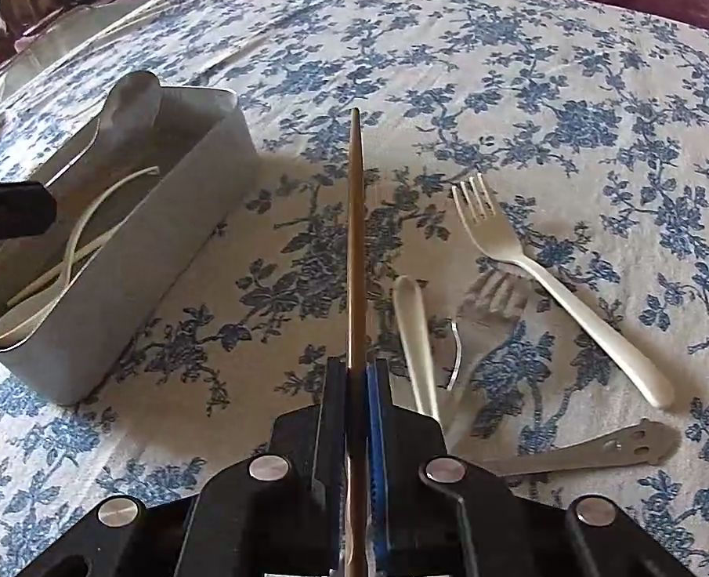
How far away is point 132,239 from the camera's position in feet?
0.717

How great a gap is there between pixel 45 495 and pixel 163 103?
26.7 cm

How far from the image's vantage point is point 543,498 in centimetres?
16.3

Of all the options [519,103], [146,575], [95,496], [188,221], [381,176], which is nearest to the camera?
[146,575]

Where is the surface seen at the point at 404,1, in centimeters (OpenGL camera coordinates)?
(5.7, 32.4, -47.8)

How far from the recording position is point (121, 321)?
0.225 meters

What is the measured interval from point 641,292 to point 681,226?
61 millimetres

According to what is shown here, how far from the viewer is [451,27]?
41.4 centimetres

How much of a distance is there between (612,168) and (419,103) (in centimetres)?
14.6

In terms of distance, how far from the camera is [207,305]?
0.803ft

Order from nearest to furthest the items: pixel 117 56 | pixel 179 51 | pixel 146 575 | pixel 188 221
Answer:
pixel 146 575 < pixel 188 221 < pixel 179 51 < pixel 117 56

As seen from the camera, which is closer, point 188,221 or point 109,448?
point 109,448

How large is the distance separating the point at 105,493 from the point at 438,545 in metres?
0.179

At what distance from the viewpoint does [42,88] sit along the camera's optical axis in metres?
0.521

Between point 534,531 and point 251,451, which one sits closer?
point 534,531

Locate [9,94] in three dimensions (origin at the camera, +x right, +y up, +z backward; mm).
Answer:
(-530, 286, -556)

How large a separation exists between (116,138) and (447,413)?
293 millimetres

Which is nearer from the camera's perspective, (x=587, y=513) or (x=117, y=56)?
(x=587, y=513)

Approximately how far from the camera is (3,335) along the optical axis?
0.730ft

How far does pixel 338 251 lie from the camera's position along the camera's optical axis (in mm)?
255

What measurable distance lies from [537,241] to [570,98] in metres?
0.155

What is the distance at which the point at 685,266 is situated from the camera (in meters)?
0.213

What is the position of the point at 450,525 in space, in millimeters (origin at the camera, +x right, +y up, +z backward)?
(16, -40, -73)
